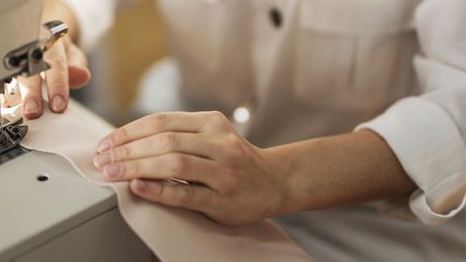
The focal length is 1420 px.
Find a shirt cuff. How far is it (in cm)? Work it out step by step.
Location: (427, 158)
Opposite edges: (406, 97), (448, 218)
Span in the image = √((448 − 406)² + (218 − 97)²) = 128 px
Actual span ≈ 11.0 cm
Distance from the camera = focal length × actual span / span in the image = 1420 × 11.0 / 128 = 122.0 cm
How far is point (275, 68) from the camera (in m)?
1.427
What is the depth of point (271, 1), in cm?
139.9
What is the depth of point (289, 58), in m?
1.432
